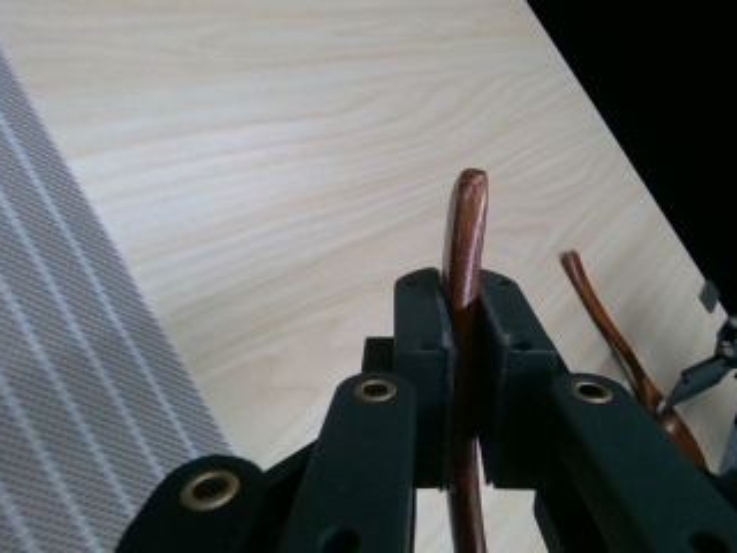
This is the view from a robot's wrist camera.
What's the distance from my viewpoint to the spoon at 466,247, in cm?
9.1 cm

Depth to the surface at 487,399, please. Give it in cm.
8.2 cm

What's the depth of the surface at 406,263 in this frame, in cm?
28.6 cm

For this photo, is the surface at 164,51 or the surface at 74,259 closer to the camera?
the surface at 74,259

